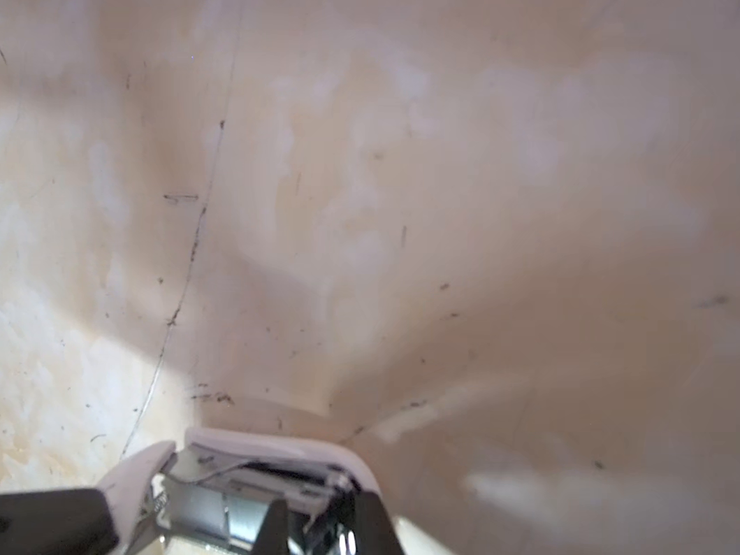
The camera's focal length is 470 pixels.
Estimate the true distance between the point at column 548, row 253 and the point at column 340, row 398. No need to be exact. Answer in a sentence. The distance of the point at column 548, row 253 from the point at column 340, row 398 is about 2 in.
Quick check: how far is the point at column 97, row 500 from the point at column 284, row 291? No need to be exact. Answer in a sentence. The straight-line distance between the point at column 97, row 500 and the point at column 284, row 291 is 2 in.
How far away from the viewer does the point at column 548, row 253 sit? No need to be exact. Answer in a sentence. The point at column 548, row 253 sits 3 in from the camera.
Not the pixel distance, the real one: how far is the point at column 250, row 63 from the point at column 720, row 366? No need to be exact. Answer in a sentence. The segment joining the point at column 250, row 63 and the point at column 720, row 366 has a length of 4 in.
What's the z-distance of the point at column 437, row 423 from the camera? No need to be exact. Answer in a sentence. The distance from the camera to the point at column 437, row 423 comes out to 4 in.
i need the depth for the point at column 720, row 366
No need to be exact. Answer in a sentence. In camera coordinates, the point at column 720, row 366 has a depth of 3 in.
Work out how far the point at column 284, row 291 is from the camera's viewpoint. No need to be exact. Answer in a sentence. Looking through the camera, the point at column 284, row 291 is about 4 in away.
